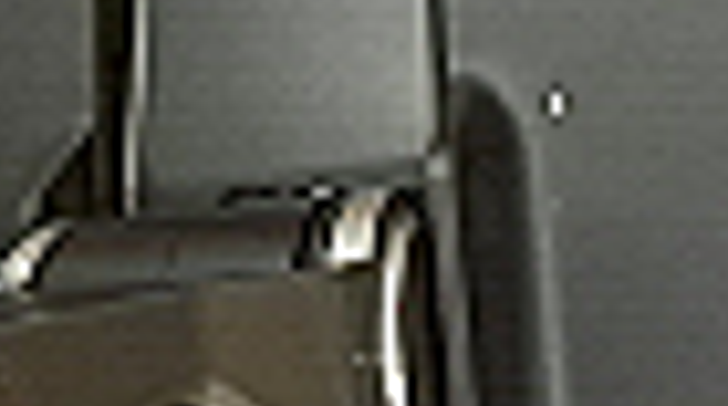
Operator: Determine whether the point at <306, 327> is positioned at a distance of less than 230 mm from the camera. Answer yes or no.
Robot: No.
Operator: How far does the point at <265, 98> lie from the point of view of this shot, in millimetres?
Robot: About 495 mm.
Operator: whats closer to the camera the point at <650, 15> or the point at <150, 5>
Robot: The point at <650, 15>.
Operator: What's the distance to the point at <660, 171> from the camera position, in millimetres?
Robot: About 385 mm.
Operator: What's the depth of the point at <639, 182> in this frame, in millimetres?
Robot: About 387 mm.
